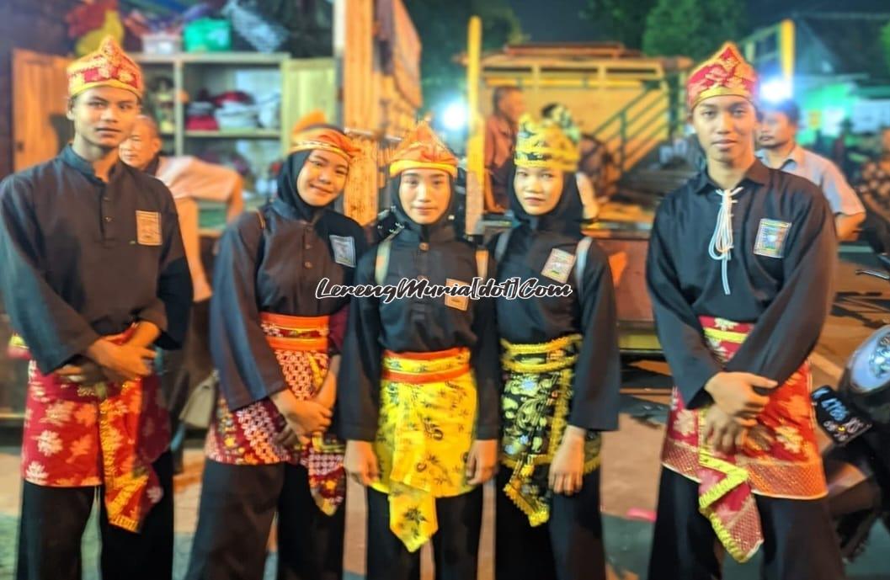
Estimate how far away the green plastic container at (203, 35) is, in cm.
503.5
